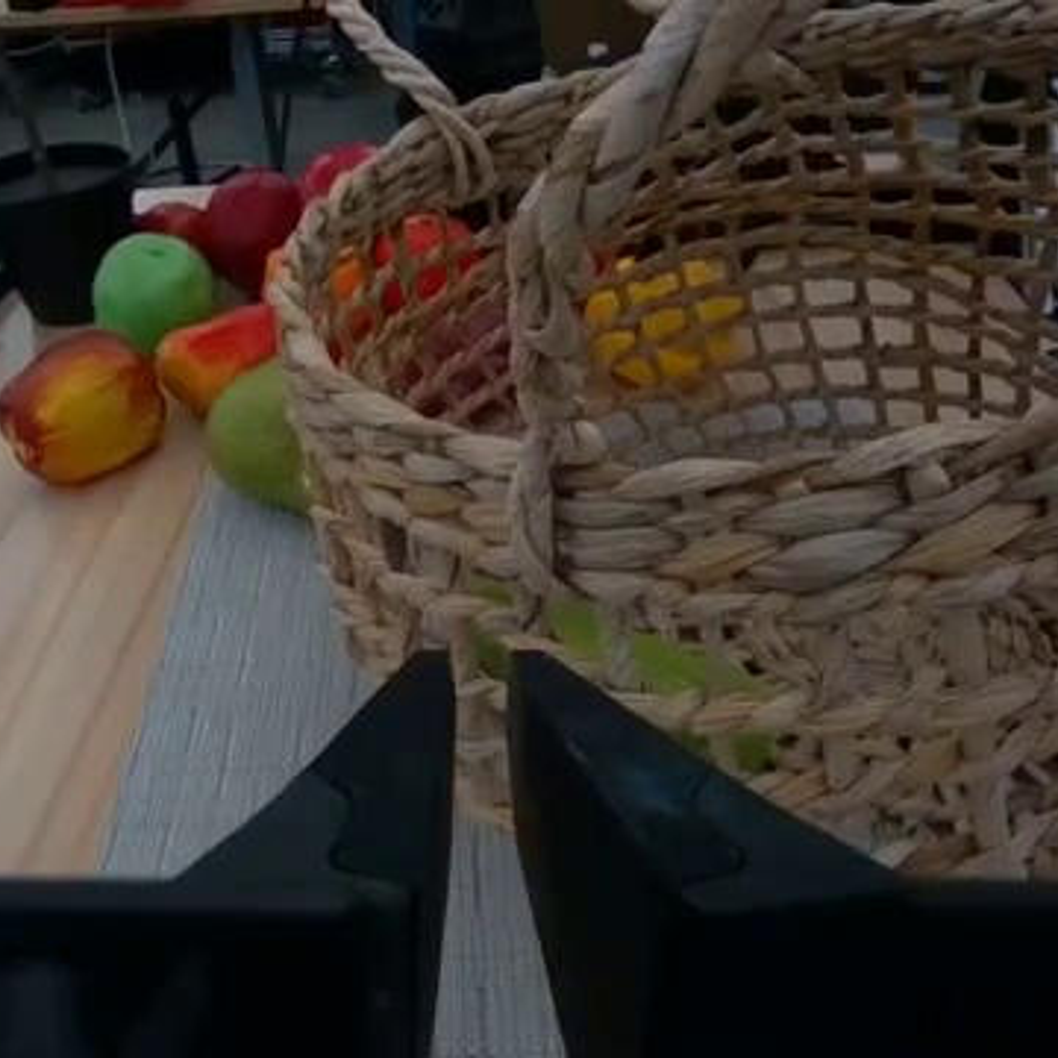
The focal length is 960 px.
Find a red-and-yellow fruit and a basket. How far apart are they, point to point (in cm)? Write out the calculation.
Red-and-yellow fruit: at (83, 401), depth ≈ 51.0 cm
Basket: at (789, 430), depth ≈ 43.8 cm
Offset across the image ≈ 35.0 cm
Depth offset = 51.0 - 43.8 = 7.2 cm
Straight-line distance = √(offset across the image² + depth offset²) = √(35.0² + 7.2²) = 35.7 cm
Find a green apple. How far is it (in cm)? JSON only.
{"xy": [154, 283], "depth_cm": 60.1}
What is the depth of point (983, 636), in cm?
17.6
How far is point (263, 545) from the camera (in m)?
0.48
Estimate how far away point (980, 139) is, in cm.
34.1
